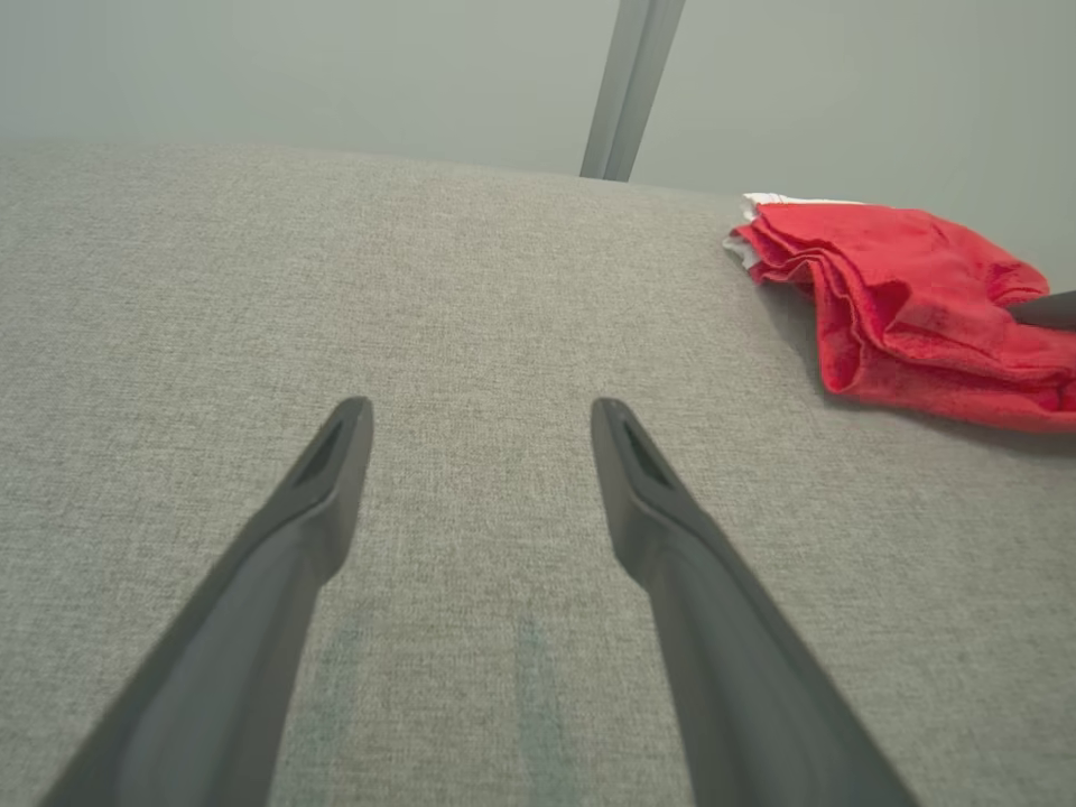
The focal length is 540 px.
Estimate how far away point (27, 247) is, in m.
0.244
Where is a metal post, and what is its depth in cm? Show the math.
Pixel: (628, 90)
Opposite edges: (600, 80), (655, 93)
Apparent size = √((655 - 600)² + (93 - 80)²) = 57 px
True size ≈ 6.8 cm
Distance from the camera = focal length × true size / apparent size = 540 × 6.8 / 57 = 64.4 cm
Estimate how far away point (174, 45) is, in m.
0.592
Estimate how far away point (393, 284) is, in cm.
24.6
